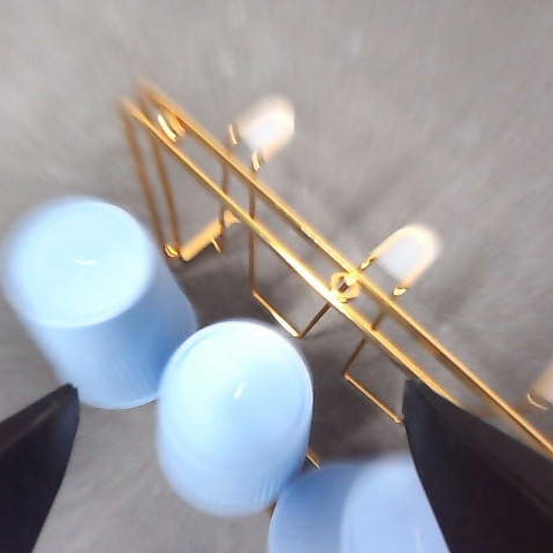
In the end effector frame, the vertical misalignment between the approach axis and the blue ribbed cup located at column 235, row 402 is 4 centimetres down.
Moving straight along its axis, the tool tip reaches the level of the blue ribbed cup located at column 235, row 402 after 5 centimetres.
